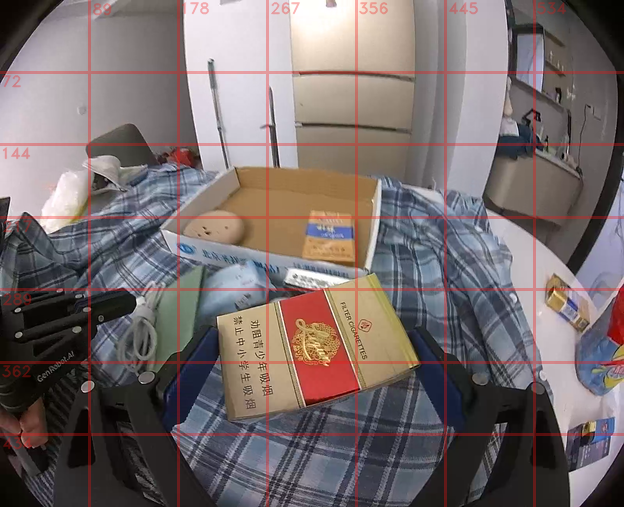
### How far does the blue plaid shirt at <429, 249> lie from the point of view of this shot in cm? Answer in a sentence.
Its depth is about 26.4 centimeters.

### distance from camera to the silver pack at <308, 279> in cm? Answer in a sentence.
Its depth is about 18.3 centimeters.

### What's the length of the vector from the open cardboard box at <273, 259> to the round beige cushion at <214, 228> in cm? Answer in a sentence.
They're about 11.5 centimeters apart.

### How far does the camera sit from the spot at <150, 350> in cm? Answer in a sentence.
I'd say 15.3 centimeters.

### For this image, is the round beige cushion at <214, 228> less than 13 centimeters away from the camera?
no

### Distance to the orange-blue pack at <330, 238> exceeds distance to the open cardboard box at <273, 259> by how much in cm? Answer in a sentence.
The orange-blue pack at <330, 238> sits 4.1 centimeters further back.

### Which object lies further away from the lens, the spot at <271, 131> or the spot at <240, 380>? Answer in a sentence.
The spot at <271, 131> lies farther out.

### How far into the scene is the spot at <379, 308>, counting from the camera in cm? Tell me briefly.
About 11.1 centimeters.

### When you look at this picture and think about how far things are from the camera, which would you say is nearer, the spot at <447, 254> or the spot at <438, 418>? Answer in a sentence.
That's the spot at <438, 418>.

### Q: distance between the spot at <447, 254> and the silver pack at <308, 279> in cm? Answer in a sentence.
It comes to 16.1 centimeters.

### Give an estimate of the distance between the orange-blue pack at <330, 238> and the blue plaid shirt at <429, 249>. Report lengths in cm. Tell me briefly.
~12.2 centimeters

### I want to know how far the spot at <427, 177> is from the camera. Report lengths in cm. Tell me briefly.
Roughly 139.7 centimeters.

